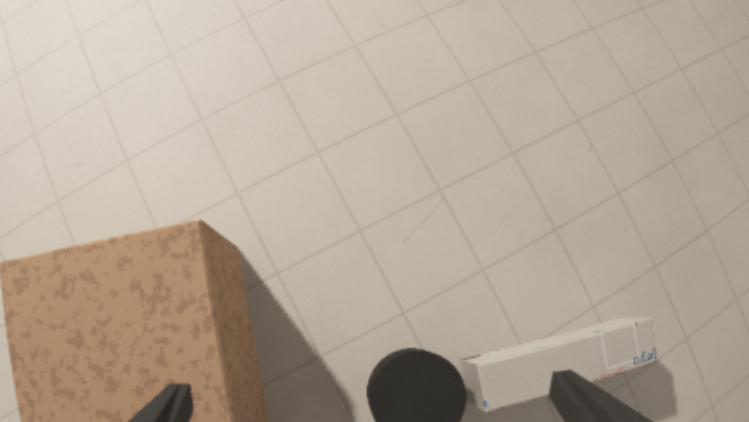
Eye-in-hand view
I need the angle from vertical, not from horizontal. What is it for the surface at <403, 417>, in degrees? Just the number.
90
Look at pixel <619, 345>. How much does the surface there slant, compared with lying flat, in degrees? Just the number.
0
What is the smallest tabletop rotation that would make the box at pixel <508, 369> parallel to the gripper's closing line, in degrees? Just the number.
10
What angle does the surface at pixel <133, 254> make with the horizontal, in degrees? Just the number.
0
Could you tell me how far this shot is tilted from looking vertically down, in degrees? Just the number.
12
